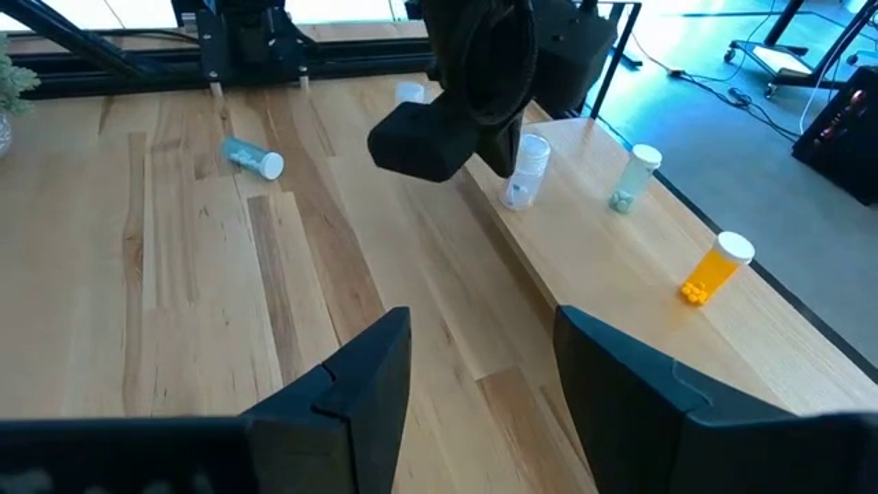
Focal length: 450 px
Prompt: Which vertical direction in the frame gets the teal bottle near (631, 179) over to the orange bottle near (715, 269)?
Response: Down.

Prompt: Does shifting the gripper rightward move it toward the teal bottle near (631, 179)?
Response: Yep.

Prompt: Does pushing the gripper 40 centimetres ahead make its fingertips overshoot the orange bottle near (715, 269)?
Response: Yep.

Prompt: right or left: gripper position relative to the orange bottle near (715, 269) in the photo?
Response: Left.

